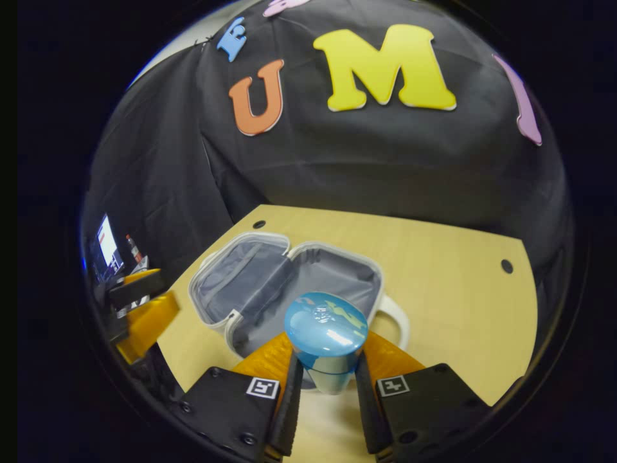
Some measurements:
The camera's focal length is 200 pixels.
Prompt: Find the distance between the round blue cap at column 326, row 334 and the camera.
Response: 78 millimeters.

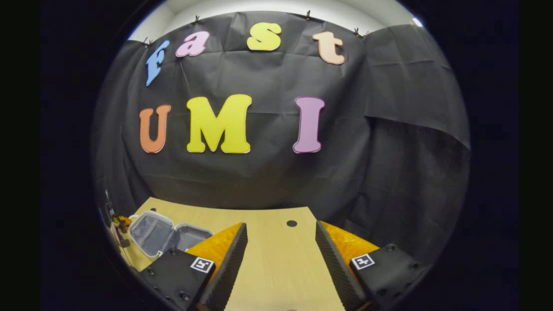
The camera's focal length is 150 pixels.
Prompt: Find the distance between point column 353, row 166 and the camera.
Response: 810 millimeters.

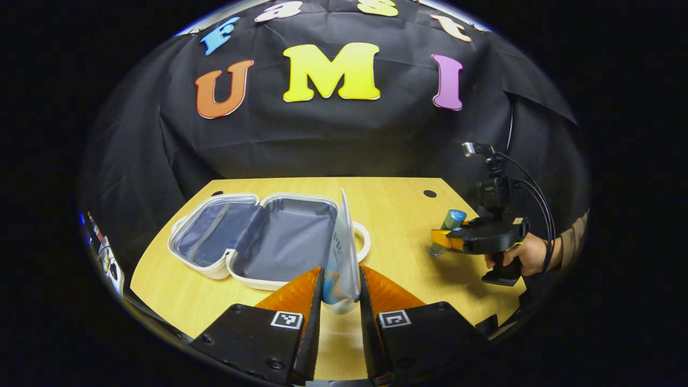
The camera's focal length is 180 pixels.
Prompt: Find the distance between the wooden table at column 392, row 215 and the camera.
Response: 517 millimeters.

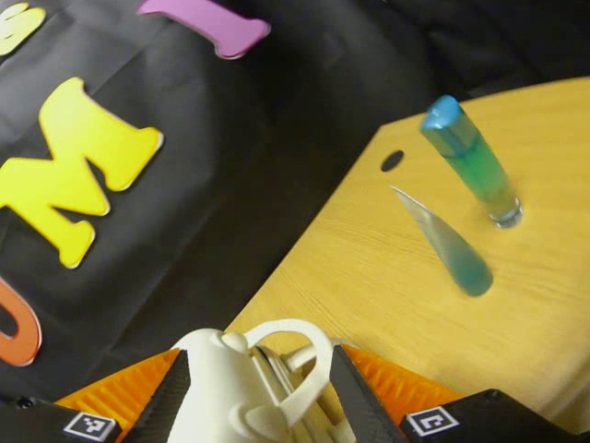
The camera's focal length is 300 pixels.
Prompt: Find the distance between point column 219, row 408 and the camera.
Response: 144 millimeters.

